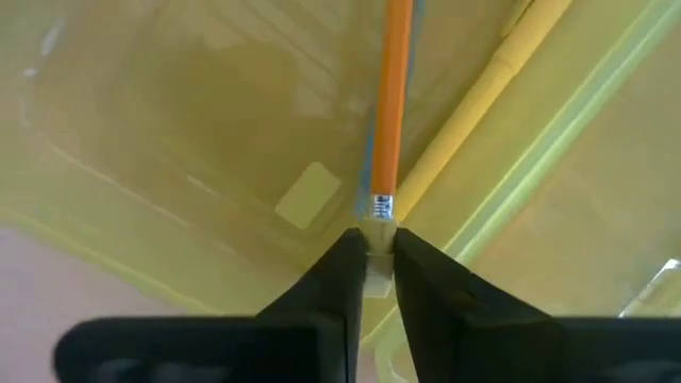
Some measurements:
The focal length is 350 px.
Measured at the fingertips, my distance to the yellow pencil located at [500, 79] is 7.7 cm.
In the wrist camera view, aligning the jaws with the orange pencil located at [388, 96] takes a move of 0.4 cm to the right and 4.6 cm up.
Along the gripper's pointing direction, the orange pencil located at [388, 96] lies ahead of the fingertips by 0.9 cm.
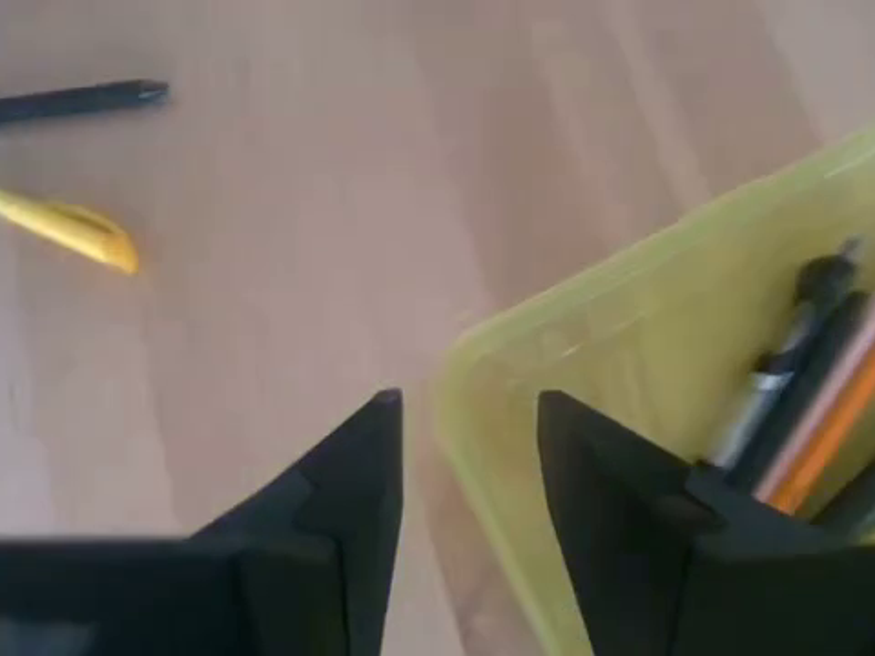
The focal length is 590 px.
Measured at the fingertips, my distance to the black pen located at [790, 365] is 15.2 cm.
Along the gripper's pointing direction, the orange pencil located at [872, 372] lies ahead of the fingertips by 8.2 cm.
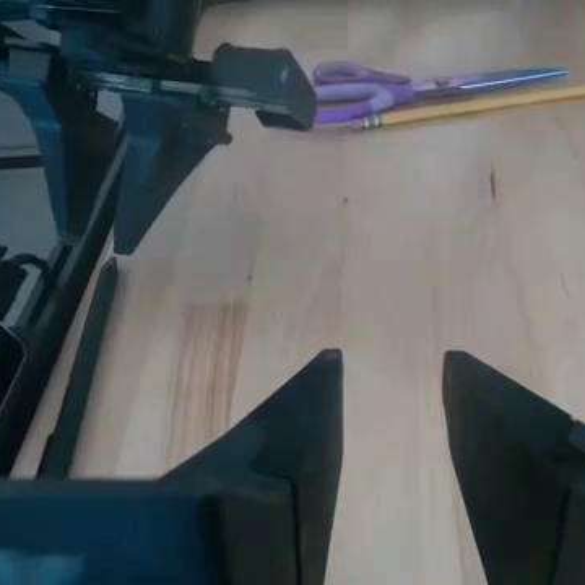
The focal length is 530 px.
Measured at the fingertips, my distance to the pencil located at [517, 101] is 30.5 cm.
